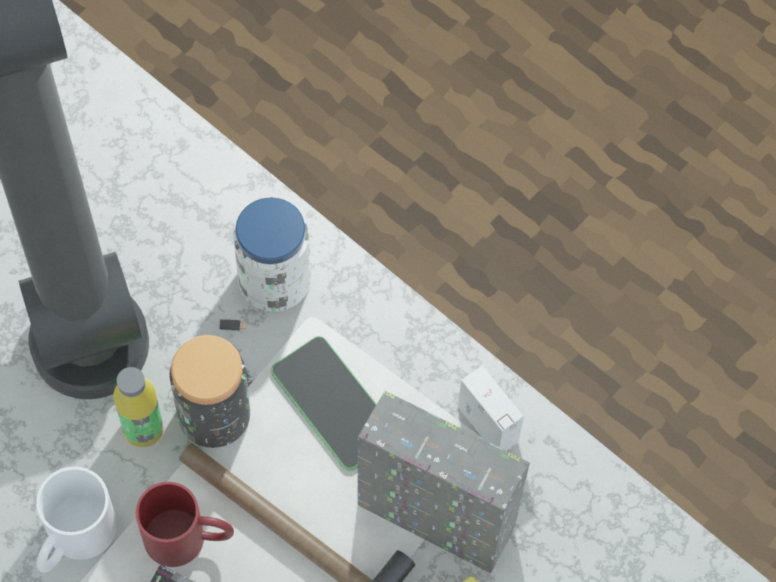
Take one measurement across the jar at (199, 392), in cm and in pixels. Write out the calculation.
Physical size ≈ 8.0 cm
Endpoints: (173, 396), (247, 386)
Apparent size = √((247 - 173)² + (396 - 386)²) = 75 px
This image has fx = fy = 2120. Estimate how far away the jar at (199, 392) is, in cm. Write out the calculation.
Distance from the camera = focal length × physical size / apparent size = 2120 × 8.0 / 75 = 226.1 cm
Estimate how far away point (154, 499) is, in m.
2.33
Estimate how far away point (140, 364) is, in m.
2.44
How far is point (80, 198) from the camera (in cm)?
219.6
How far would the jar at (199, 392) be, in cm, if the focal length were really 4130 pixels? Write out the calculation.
Distance from the camera = focal length × physical size / apparent size = 4130 × 8.0 / 75 = 440.5 cm
